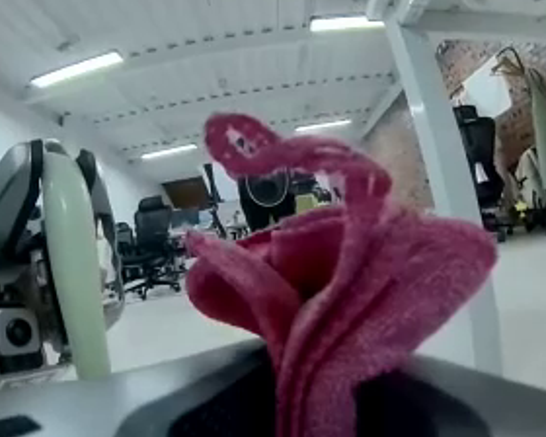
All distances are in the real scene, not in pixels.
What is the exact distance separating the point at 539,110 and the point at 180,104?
496.7 centimetres

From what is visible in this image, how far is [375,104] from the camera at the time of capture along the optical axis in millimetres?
5543

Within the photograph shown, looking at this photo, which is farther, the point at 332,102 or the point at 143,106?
the point at 332,102

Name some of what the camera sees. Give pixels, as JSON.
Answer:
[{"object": "cloth", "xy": [338, 299]}, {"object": "brush", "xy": [75, 258]}]

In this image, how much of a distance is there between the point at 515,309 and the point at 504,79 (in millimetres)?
2113

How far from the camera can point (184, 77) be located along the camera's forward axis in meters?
4.033

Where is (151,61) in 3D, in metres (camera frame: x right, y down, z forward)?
(-1.600, -1.971, 3.365)

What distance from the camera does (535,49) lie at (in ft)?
5.620

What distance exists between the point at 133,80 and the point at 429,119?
4.572m

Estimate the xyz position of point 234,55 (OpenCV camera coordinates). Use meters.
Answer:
(-0.563, -2.234, 3.713)

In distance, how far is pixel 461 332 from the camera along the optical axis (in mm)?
398

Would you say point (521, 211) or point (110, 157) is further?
point (110, 157)

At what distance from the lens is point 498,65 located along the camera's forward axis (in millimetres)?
1757

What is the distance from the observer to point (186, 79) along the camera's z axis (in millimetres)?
4095

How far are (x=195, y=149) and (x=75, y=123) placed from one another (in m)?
2.344

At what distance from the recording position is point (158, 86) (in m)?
4.184

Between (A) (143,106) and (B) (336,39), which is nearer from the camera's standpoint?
(B) (336,39)

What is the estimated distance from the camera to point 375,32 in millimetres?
3427
